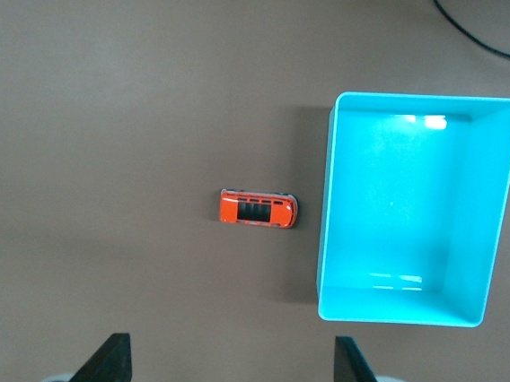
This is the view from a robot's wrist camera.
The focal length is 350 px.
The blue box at (419, 172) is approximately 23.7 centimetres in width.
As far as I can tell, the blue box at (419, 172) is 55.7 centimetres from the camera.
